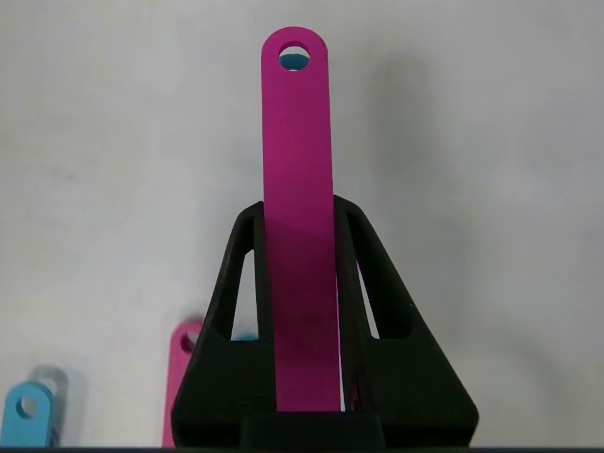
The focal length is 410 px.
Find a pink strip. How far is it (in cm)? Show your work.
Pixel: (296, 156)
Edge pixels: (264, 221), (334, 218)
Size in the image = √((334 − 264)² + (221 − 218)²) = 70 px
Actual size ≈ 2.0 cm
Distance = focal length × actual size ÷ size in the image = 410 × 2.0 ÷ 70 = 11.7 cm
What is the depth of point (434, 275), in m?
0.168
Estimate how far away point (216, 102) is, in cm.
18.0
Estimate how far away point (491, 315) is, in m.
0.165
